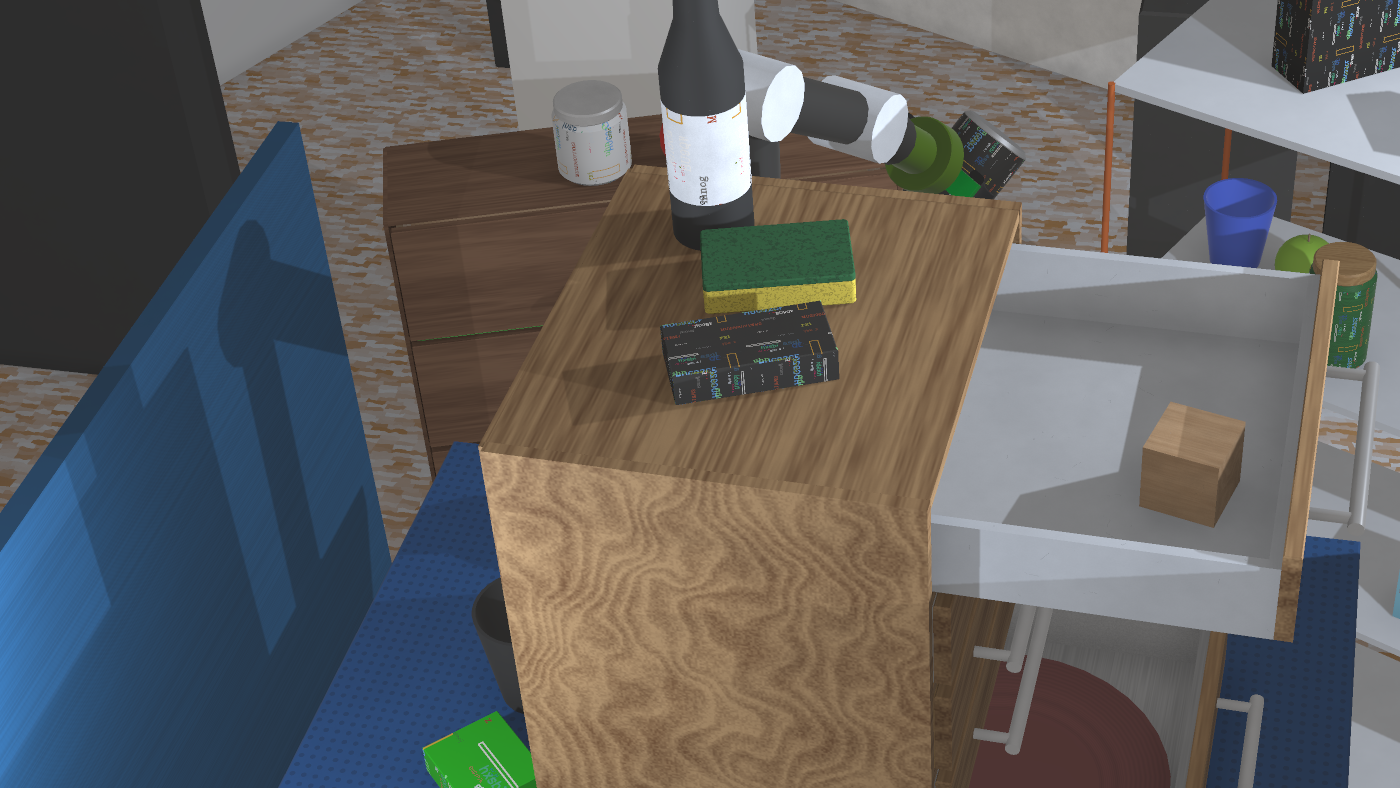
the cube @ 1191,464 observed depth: 152 cm.
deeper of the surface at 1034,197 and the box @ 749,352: The surface at 1034,197.
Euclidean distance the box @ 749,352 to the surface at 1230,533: 34 cm.
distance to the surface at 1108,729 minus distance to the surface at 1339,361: -76 cm.
